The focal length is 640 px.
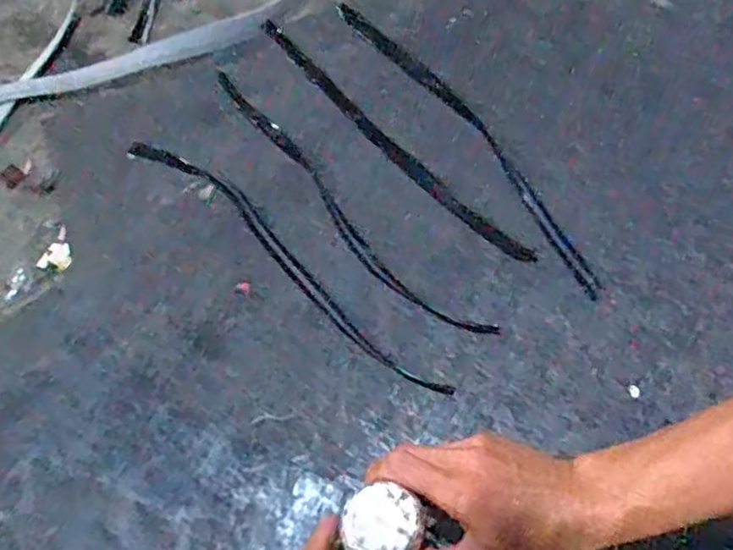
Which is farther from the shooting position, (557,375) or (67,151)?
(67,151)

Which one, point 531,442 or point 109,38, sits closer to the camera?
point 531,442

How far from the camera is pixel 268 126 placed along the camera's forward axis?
741 millimetres

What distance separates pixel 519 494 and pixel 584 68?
55.2 centimetres

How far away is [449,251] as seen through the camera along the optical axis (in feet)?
2.155

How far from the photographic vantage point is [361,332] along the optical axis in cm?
62.0

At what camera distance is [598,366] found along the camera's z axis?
594 millimetres

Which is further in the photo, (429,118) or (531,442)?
(429,118)

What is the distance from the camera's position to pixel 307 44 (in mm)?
809

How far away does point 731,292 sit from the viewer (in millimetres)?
618

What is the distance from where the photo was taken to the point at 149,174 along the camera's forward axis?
732 mm

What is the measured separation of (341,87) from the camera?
77.5 cm

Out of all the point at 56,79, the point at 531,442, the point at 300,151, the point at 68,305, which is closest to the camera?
the point at 531,442

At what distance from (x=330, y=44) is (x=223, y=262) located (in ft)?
1.100

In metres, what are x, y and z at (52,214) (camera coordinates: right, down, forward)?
(-0.360, -0.069, 0.731)

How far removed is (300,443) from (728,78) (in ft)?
2.022

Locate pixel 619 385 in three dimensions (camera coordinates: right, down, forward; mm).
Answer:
(232, 101, 585)

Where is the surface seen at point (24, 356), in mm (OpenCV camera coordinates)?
(-323, 77, 603)

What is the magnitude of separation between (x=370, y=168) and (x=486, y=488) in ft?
1.324

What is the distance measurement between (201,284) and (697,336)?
48.7 centimetres

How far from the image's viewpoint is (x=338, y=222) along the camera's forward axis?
679 mm

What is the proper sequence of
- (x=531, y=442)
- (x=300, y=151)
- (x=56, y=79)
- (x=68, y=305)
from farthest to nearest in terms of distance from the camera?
(x=56, y=79) > (x=300, y=151) > (x=68, y=305) > (x=531, y=442)

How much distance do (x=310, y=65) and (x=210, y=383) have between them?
420 millimetres
